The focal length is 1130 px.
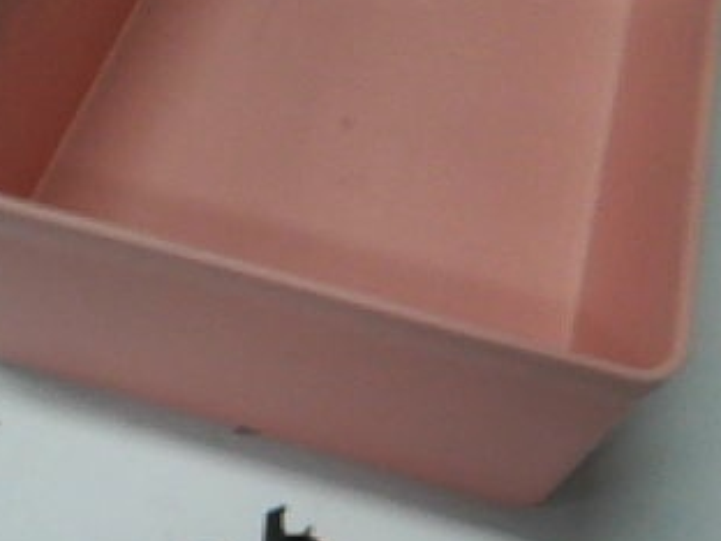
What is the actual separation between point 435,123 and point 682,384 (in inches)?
5.86

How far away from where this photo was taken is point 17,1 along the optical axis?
391mm

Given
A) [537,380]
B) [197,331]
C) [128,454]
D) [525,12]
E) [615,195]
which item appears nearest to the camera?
[537,380]

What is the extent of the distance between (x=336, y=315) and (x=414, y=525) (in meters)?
0.099

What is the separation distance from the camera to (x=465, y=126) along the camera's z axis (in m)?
0.498

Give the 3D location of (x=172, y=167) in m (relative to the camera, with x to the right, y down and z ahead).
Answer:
(-0.077, -0.042, 0.462)

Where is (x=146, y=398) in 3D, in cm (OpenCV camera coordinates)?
(-7.5, 4.5, 39.2)

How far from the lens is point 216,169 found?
46.5 cm

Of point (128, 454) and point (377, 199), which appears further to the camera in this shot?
point (377, 199)

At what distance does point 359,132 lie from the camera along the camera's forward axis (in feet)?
1.599

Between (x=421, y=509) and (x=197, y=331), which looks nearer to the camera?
(x=197, y=331)

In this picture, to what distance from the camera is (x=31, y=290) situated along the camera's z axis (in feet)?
1.142

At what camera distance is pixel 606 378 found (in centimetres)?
31.5

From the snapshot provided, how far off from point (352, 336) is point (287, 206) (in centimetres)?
14.1

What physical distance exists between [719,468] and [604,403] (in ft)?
0.366

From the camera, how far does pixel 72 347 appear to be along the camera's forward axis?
372 millimetres

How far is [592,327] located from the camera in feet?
1.356

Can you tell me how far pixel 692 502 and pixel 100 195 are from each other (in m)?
0.247

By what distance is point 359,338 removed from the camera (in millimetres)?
328

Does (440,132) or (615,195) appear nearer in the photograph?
(615,195)

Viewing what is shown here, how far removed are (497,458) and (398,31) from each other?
0.235 m

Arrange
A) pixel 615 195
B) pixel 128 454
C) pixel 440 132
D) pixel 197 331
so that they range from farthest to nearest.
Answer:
pixel 440 132 → pixel 615 195 → pixel 128 454 → pixel 197 331

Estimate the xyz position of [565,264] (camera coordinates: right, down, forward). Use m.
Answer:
(0.079, -0.002, 0.459)
